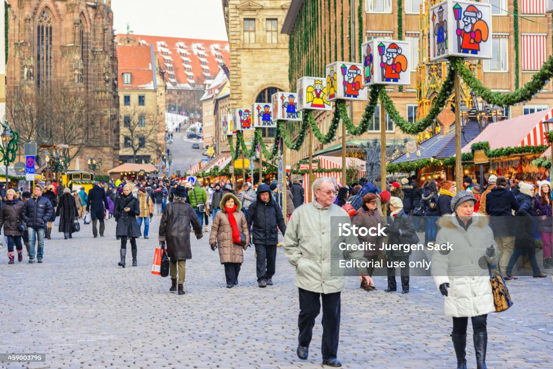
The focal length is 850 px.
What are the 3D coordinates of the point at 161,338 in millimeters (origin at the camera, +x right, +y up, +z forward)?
(-1184, -1588, 8727)

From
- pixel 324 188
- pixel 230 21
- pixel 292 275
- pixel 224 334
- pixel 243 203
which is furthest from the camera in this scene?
pixel 230 21

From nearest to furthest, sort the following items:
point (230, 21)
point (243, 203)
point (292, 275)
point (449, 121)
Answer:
point (292, 275) < point (243, 203) < point (449, 121) < point (230, 21)

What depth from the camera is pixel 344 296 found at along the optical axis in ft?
40.2

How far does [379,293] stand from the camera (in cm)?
1257

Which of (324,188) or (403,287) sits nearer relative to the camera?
(324,188)

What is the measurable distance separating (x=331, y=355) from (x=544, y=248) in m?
7.94

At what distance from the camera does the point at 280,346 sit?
828 centimetres

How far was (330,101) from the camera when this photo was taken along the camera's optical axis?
2127 centimetres

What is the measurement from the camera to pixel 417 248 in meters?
8.78

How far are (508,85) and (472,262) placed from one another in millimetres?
40676

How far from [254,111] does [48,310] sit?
18.6m

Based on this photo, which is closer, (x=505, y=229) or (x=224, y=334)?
(x=224, y=334)

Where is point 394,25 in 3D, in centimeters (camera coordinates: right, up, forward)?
(636, 859, 4559)

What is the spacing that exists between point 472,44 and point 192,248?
11594 mm

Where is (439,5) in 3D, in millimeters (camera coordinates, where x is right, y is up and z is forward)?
(2492, 2744, 12945)

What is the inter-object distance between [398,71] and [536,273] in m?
4.92

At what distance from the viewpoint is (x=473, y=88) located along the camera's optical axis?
13.2 metres

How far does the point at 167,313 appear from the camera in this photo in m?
10.7

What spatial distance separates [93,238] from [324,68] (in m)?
27.8

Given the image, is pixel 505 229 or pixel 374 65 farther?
pixel 374 65

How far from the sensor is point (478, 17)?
41.8 feet

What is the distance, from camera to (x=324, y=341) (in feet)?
24.4
